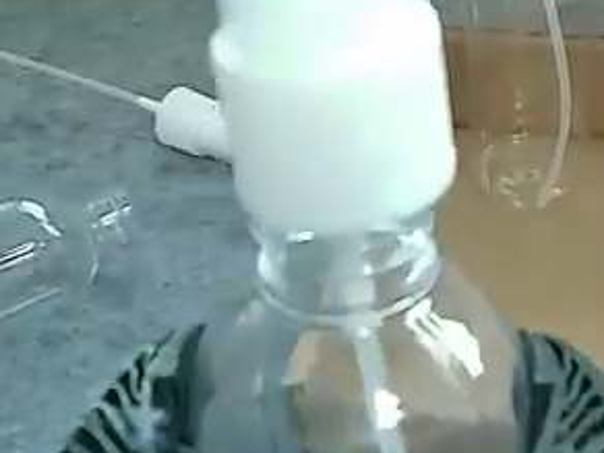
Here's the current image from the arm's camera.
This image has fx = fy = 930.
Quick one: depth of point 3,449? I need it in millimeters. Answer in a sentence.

Point 3,449 has a depth from the camera of 275 mm.

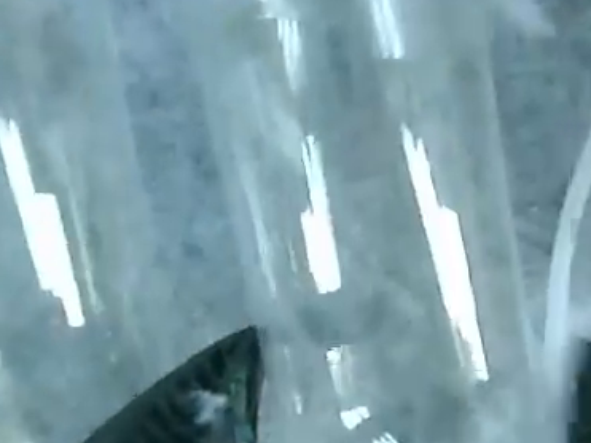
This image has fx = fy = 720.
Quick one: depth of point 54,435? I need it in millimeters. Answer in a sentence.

Point 54,435 has a depth from the camera of 137 mm.

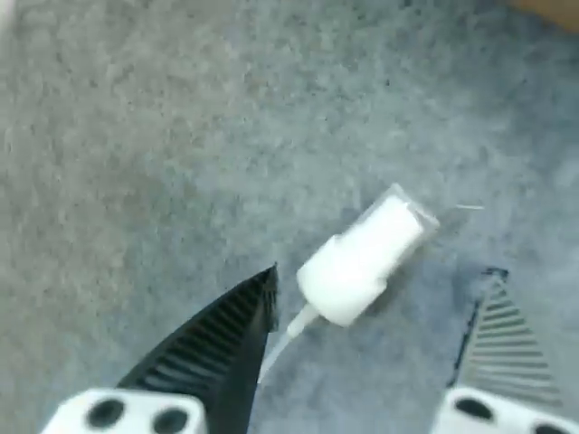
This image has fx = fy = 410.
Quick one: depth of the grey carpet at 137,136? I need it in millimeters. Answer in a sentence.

The grey carpet at 137,136 has a depth from the camera of 166 mm.

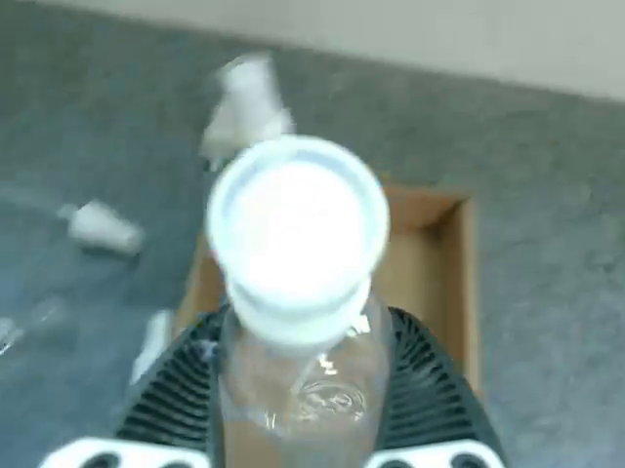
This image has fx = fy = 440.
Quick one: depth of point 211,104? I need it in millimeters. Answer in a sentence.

Point 211,104 has a depth from the camera of 343 mm.

